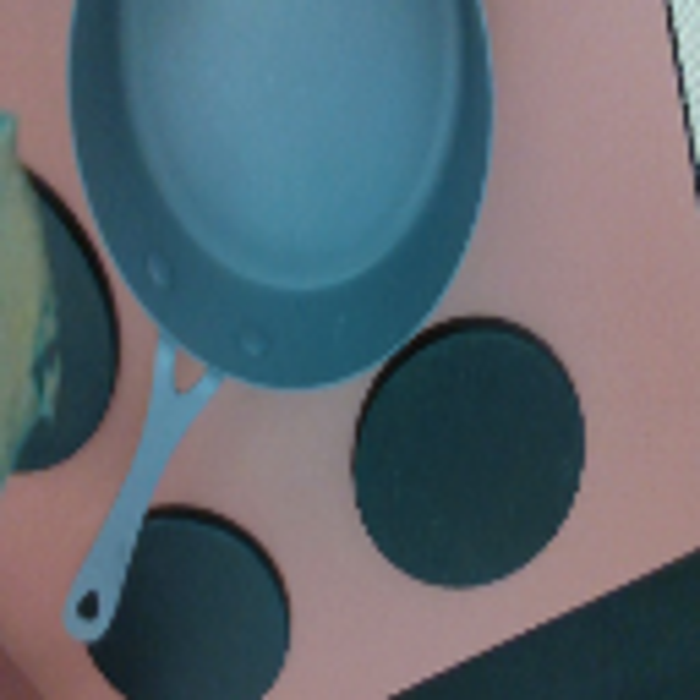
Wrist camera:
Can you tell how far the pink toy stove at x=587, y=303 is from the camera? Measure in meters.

0.277 m

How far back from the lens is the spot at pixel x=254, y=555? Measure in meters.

0.316 m

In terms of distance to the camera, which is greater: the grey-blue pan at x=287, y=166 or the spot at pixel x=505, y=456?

the spot at pixel x=505, y=456

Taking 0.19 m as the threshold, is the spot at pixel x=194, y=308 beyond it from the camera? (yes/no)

yes

